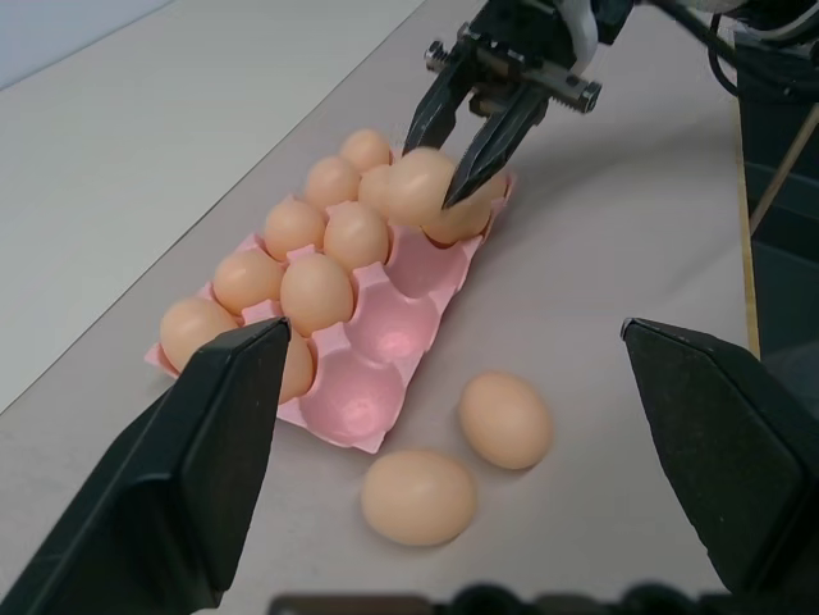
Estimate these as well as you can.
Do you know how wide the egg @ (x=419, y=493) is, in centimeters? 4.7 cm
